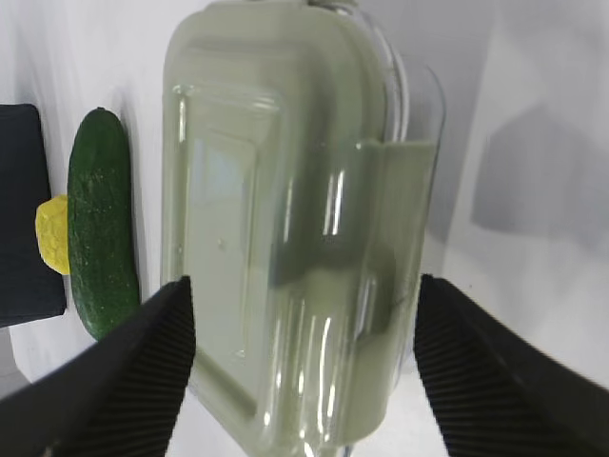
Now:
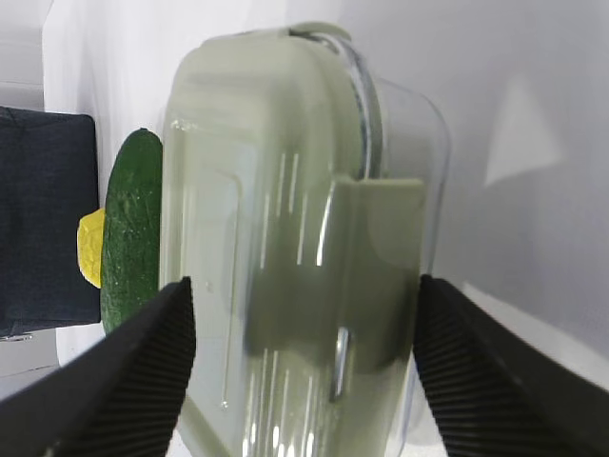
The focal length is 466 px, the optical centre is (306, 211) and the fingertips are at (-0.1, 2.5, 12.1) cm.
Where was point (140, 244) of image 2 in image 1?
[107, 222]
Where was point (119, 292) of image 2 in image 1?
[90, 272]
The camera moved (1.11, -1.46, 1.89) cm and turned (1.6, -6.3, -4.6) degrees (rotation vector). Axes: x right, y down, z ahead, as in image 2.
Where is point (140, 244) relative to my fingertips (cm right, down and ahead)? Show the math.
In image 1: (107, 222)
Lens distortion: small
Corrected for the turn = (107, 222) rotated by (-1.6, 6.3, 4.6) degrees = (164, 221)
Disparity in x = 164 - 140 = 24 px
Pixels from centre = 164 - 306 = -142 px
Depth = (focal length * move right - pixels from centre * move ahead) / disparity = (466 * 1.11 - (-142) * 1.89) / 24 = (517.26 - (-268.38)) / 24 = 785.64 / 24 = 32.7 cm
Right of the camera = (x - centre x) * depth / focal length = (140 - 306) * 32.7 / 466 = -11.6 cm
Down from the camera = (y - centre y) * depth / focal length = (244 - 211) * 32.7 / 466 = 2.3 cm
From the fingertips = (right, down, depth) - fingertips = (-11.6, 2.3, 32.7) - (-0.1, 2.5, 12.1) = (-11.5, -0.2, 20.6) cm
Between the fingers? no
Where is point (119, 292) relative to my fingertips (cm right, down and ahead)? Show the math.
In image 1: (90, 272)
Lens distortion: small
Corrected for the turn = (90, 272) rotated by (-1.6, 6.3, 4.6) degrees = (144, 267)
Disparity in x = 144 - 119 = 25 px
Pixels from centre = 144 - 306 = -162 px
Depth = (focal length * move right - pixels from centre * move ahead) / disparity = (466 * 1.11 - (-162) * 1.89) / 25 = (517.26 - (-306.18)) / 25 = 823.44 / 25 = 32.9 cm
Right of the camera = (x - centre x) * depth / focal length = (119 - 306) * 32.9 / 466 = -13.2 cm
Down from the camera = (y - centre y) * depth / focal length = (292 - 211) * 32.9 / 466 = 5.7 cm
From the fingertips = (right, down, depth) - fingertips = (-13.2, 5.7, 32.9) - (-0.1, 2.5, 12.1) = (-13.1, 3.2, 20.8) cm
Between the fingers? no
